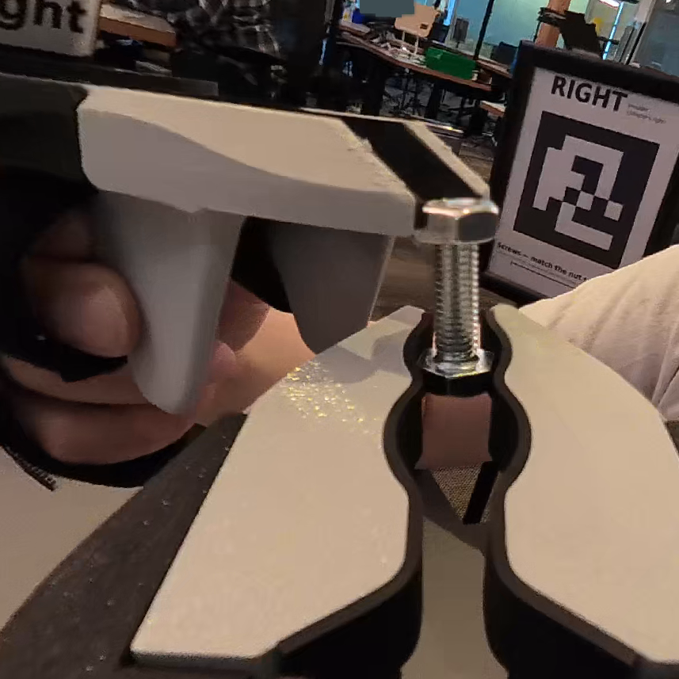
Tell me the distance from the viewpoint to pixel x=181, y=624. Give it in inches. Number only.
3
What depth does the camera see pixel x=485, y=408 at (inches)? Number only.
16
Camera-wise, pixel x=419, y=259 or pixel x=245, y=669, which is closer?
pixel x=245, y=669
